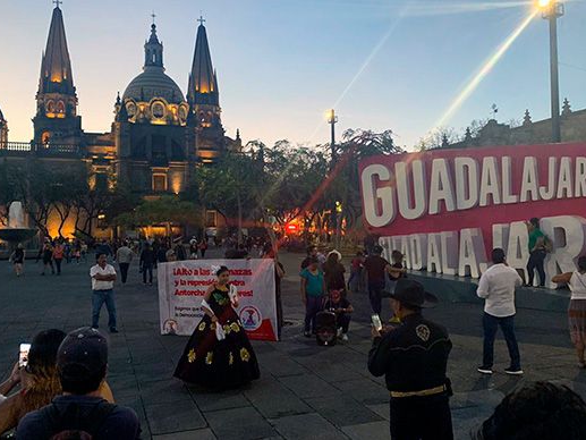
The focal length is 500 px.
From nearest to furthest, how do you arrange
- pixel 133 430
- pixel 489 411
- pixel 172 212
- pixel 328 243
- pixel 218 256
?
1. pixel 133 430
2. pixel 489 411
3. pixel 218 256
4. pixel 328 243
5. pixel 172 212

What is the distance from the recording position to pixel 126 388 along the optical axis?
730 cm

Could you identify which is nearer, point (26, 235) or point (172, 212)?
point (26, 235)

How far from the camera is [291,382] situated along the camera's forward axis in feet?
24.8

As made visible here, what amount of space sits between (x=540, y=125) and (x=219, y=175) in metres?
35.6

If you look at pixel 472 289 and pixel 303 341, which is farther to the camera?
pixel 472 289

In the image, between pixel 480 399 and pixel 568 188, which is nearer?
pixel 480 399

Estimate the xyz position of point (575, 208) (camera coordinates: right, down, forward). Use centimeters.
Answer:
(806, -34, 1472)

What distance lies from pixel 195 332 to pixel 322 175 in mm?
36496

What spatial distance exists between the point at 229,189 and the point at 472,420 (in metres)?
42.2

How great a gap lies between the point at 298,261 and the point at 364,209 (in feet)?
61.6

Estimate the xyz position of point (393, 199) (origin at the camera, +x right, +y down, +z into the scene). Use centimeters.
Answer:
(329, -69, 1663)

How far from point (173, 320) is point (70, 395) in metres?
9.13

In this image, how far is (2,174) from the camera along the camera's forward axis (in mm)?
58214

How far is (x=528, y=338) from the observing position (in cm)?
1027

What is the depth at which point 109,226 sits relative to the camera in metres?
74.3

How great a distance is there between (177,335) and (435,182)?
9398 millimetres

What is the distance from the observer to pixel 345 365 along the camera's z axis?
849 cm

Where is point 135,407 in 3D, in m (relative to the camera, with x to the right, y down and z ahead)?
(-2.05, 2.44, 6.49)

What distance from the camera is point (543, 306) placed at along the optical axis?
13.4m

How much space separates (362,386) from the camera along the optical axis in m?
7.36

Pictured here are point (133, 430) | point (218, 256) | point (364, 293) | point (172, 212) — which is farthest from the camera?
point (172, 212)

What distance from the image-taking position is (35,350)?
3.04 m
